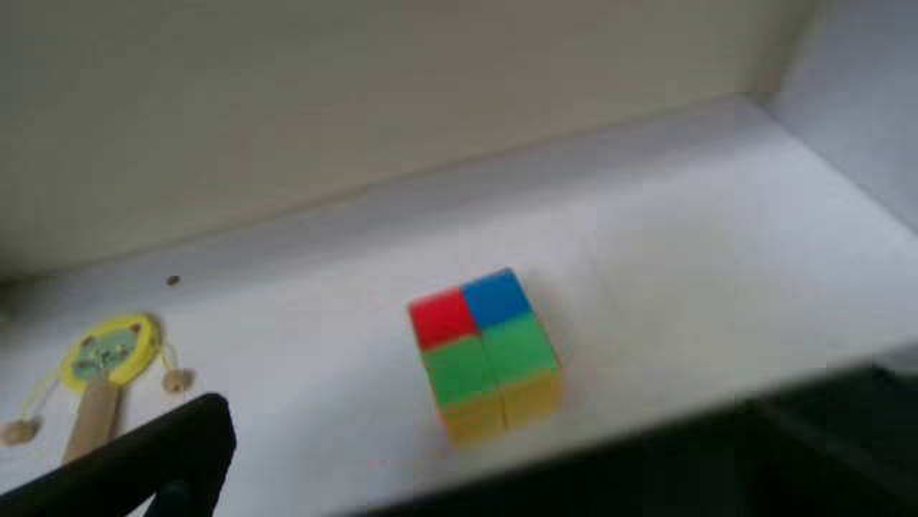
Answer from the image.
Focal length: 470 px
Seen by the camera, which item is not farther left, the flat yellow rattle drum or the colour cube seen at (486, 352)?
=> the colour cube
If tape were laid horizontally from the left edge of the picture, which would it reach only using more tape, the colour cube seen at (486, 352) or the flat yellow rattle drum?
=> the colour cube
